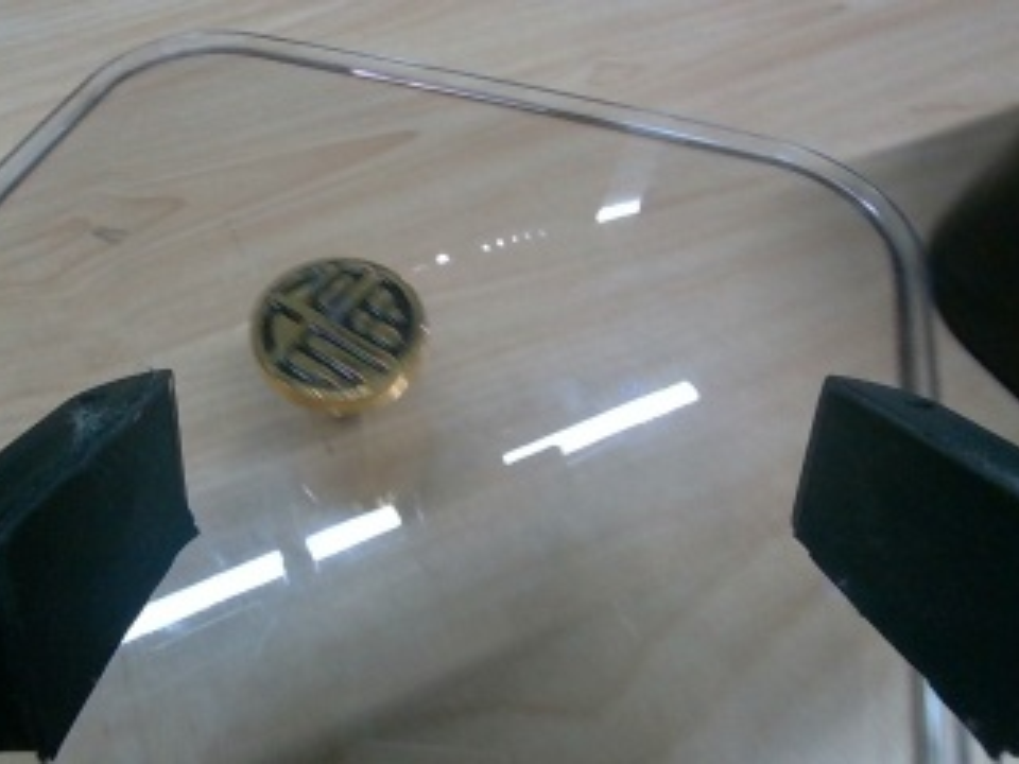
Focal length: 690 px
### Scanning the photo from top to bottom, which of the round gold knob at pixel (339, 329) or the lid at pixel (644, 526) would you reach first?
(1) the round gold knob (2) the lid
1

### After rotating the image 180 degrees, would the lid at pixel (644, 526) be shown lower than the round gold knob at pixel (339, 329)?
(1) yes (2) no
2

